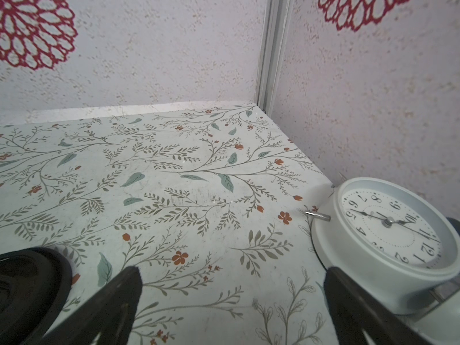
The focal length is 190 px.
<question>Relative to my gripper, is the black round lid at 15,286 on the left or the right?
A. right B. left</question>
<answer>B</answer>
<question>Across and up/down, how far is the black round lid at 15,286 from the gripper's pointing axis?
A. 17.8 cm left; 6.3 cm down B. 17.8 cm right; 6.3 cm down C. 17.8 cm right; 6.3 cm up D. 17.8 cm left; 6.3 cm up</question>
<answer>A</answer>
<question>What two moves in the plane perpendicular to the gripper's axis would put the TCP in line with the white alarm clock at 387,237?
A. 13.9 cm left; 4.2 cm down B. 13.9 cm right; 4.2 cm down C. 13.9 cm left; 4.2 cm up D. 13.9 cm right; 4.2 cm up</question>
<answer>B</answer>
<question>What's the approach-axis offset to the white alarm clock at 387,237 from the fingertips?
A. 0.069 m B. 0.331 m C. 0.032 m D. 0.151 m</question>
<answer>A</answer>
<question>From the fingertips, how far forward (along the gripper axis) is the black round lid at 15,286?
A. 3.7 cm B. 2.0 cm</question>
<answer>A</answer>
